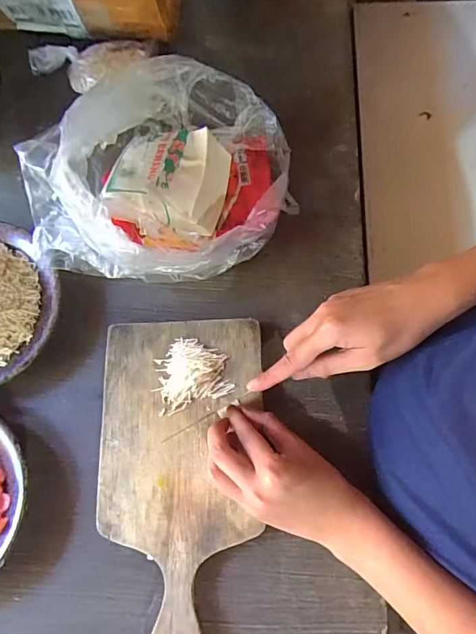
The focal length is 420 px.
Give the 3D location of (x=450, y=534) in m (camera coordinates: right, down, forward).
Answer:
(0.158, 0.162, 0.301)

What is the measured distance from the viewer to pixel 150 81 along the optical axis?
45.1 centimetres

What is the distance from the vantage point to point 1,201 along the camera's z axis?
516 mm

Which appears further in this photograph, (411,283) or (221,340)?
(221,340)

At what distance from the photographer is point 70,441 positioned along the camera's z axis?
0.421 m

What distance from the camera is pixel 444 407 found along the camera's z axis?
301mm

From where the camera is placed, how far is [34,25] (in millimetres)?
579

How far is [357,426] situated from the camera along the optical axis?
41.5 centimetres

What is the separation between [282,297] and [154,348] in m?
0.147

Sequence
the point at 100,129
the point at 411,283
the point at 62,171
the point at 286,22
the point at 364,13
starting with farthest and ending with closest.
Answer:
the point at 364,13
the point at 286,22
the point at 100,129
the point at 62,171
the point at 411,283

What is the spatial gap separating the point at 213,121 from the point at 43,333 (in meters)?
0.307

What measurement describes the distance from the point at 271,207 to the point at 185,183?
9.2cm

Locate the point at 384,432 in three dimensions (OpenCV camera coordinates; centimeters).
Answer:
(12.9, 10.2, 36.5)

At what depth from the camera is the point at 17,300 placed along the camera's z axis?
44.4cm

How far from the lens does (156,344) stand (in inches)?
17.26

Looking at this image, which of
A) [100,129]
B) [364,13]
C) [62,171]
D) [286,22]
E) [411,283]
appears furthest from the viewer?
[364,13]

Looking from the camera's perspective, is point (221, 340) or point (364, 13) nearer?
point (221, 340)

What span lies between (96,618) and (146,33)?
65.4 centimetres

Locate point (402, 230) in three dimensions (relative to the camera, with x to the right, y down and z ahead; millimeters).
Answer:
(348, -180, 911)

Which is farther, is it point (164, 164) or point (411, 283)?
point (164, 164)

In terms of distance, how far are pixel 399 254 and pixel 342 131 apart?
1.543ft

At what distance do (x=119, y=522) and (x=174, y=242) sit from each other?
283 millimetres

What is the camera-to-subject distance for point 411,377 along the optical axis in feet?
1.142
